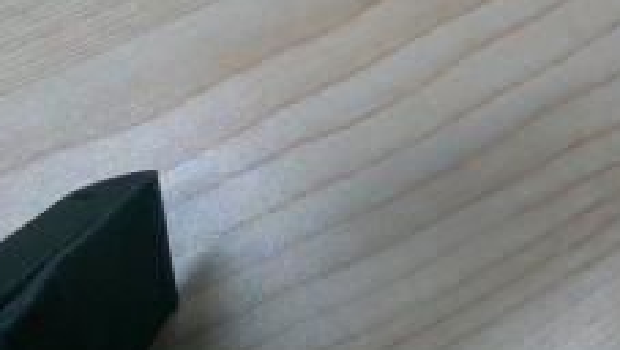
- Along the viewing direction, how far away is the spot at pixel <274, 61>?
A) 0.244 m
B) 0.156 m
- B)
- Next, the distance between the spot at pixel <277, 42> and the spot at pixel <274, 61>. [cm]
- 0.6 cm.
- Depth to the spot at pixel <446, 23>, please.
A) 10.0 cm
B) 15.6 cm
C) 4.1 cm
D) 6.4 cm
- B)
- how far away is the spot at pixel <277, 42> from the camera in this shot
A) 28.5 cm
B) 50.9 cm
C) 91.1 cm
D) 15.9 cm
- D)
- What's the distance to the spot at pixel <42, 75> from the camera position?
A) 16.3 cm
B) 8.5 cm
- A)
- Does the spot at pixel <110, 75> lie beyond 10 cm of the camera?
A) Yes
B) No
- A)
